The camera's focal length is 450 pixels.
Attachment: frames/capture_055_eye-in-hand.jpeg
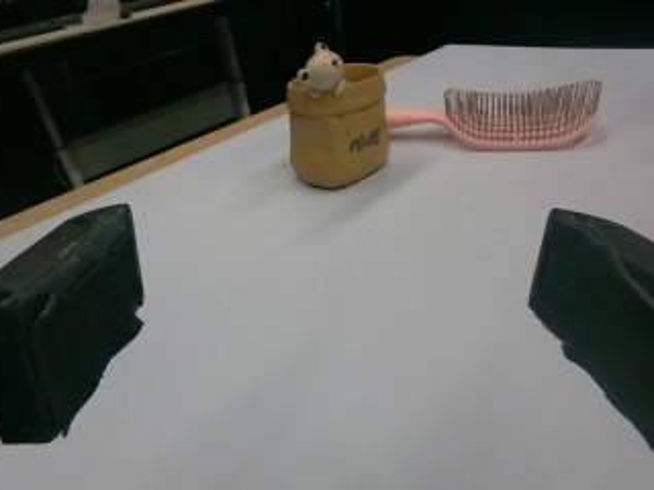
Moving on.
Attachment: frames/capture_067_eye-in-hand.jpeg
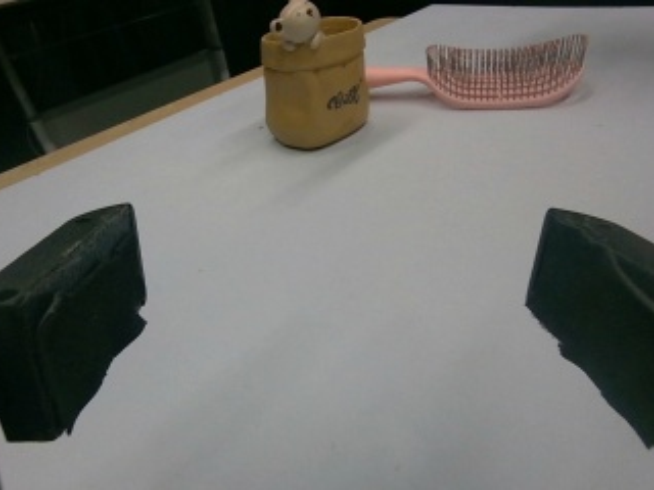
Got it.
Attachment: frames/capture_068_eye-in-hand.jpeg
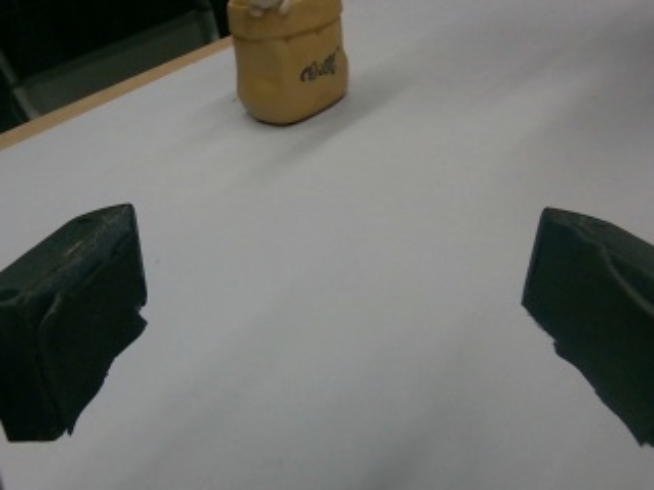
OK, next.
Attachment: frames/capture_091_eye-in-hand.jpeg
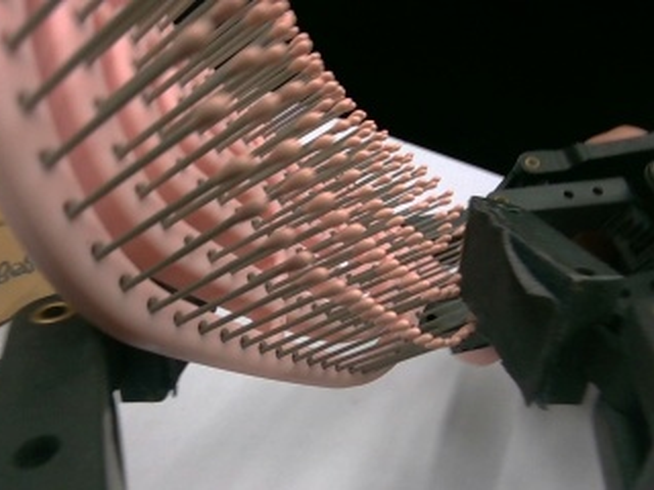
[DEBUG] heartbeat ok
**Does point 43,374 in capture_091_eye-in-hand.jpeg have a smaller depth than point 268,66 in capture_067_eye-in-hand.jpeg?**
yes

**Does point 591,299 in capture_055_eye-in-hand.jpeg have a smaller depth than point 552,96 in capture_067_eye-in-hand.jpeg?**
yes

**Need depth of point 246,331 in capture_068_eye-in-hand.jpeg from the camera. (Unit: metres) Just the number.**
0.186

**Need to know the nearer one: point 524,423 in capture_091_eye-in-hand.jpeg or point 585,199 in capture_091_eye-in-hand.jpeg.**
point 585,199 in capture_091_eye-in-hand.jpeg

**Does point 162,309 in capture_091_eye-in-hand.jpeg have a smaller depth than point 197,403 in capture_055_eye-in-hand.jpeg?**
yes

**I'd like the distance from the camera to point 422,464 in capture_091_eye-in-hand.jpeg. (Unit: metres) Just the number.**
0.201

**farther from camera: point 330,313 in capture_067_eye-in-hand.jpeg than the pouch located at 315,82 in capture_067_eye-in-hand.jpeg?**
no

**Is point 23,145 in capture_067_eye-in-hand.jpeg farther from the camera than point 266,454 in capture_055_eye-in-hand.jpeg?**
yes

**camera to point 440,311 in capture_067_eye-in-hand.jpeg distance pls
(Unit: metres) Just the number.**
0.200

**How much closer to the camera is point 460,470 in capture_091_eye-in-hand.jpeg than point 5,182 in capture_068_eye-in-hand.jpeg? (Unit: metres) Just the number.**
0.111

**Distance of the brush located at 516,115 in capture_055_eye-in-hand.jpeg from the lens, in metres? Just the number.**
0.382

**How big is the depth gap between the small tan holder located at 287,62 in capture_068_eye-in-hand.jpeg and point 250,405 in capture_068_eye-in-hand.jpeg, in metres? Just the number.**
0.128

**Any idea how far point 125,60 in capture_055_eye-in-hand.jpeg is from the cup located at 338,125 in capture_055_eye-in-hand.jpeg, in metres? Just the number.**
1.624

